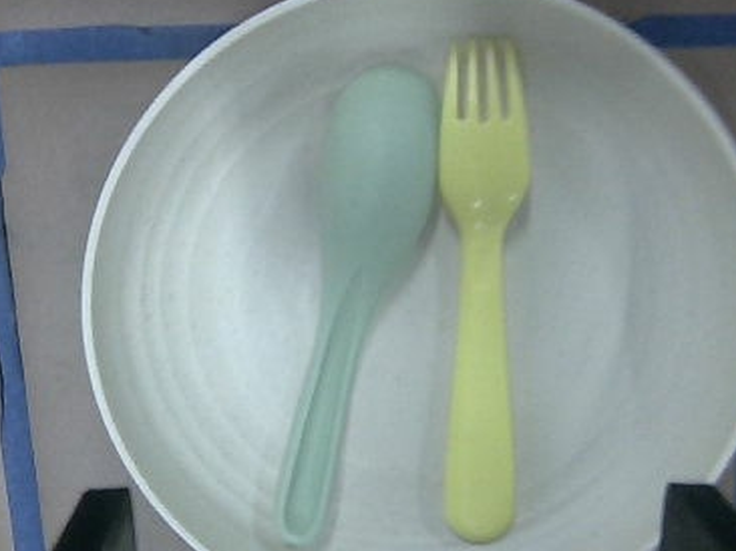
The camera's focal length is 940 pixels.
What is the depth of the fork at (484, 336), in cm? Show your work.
Real size ≈ 15.6 cm
Edge pixels: (484, 39), (484, 541)
Apparent size = 541 - 39 = 502 px
Distance from the camera = focal length · real size / apparent size = 940 · 15.6 / 502 = 29.2 cm
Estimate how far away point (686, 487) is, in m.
0.14
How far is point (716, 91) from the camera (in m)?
0.28
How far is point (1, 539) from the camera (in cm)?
31.4
